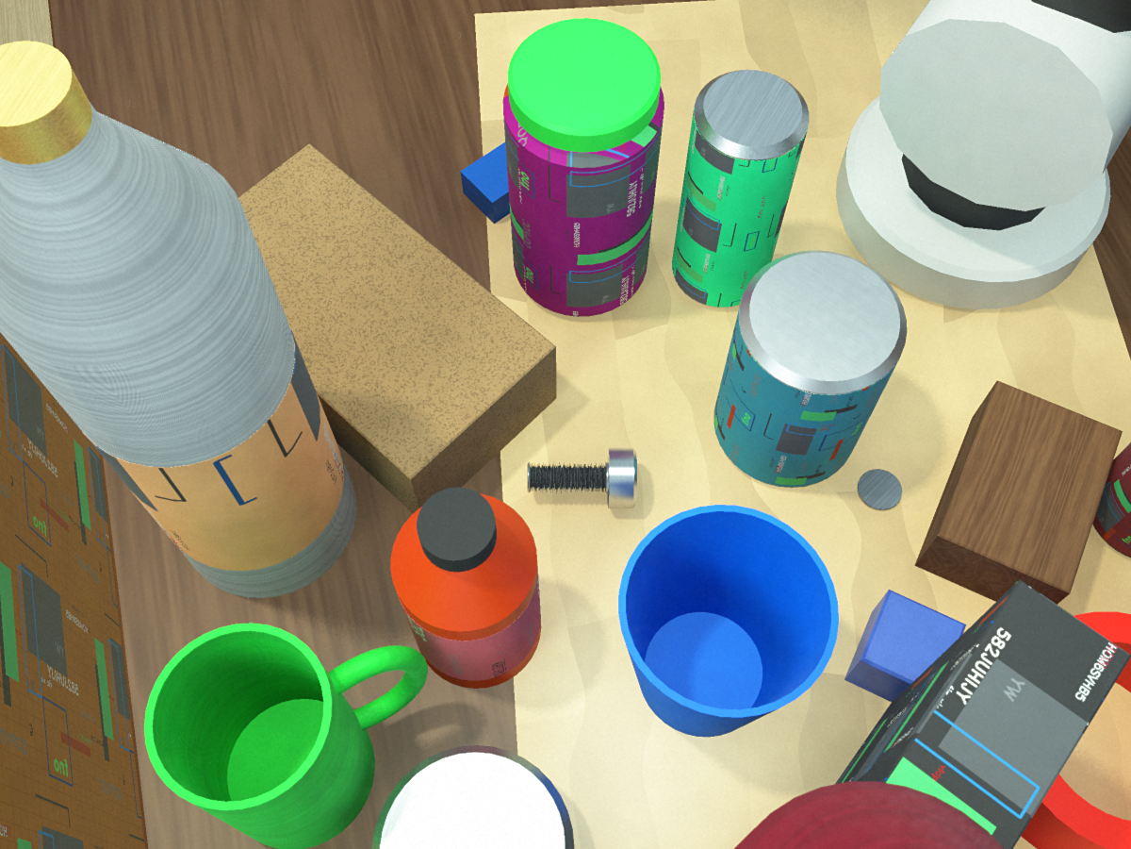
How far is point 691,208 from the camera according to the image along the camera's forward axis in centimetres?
59.5

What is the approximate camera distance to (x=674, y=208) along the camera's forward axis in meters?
0.688

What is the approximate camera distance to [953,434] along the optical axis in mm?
624

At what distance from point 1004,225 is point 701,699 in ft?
0.976

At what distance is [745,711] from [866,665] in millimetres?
100

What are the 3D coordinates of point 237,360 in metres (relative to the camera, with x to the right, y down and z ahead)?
(-0.113, -0.022, 0.413)

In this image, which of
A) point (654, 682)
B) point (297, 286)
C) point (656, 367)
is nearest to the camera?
point (654, 682)

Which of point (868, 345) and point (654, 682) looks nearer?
point (654, 682)

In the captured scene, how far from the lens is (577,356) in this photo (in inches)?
25.37

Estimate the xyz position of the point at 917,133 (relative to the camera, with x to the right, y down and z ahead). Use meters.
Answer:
(0.170, -0.141, 0.581)

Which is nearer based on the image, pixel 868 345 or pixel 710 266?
pixel 868 345

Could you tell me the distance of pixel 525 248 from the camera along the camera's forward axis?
615mm

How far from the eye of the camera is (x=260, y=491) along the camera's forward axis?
48.7cm

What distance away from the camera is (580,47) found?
21.24 inches

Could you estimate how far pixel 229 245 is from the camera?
15.31 inches

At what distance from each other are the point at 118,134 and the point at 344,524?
26.5 cm

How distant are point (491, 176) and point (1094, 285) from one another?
0.340 m
